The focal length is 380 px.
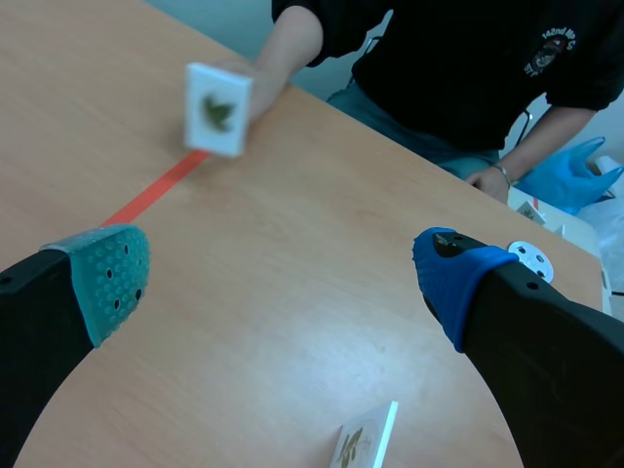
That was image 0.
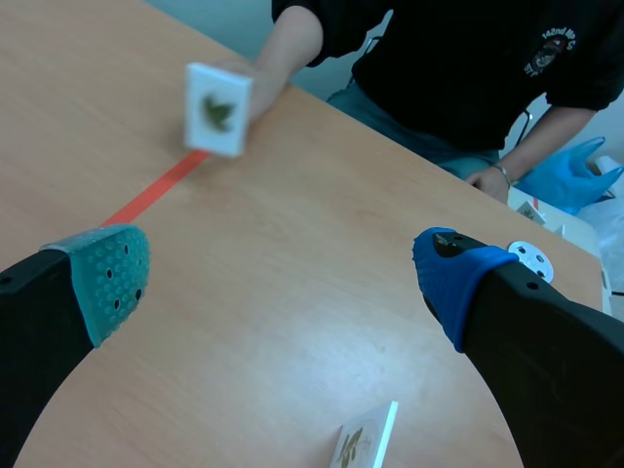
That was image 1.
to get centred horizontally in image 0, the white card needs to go right.
